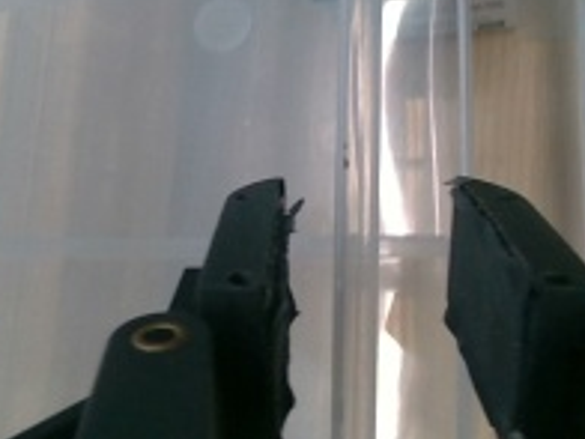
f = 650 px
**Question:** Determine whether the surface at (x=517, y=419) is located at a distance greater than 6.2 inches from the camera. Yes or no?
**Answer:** No.

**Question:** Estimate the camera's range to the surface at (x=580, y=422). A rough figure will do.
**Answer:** 3 inches.

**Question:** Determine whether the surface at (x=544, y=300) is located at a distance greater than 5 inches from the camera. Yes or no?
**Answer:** No.

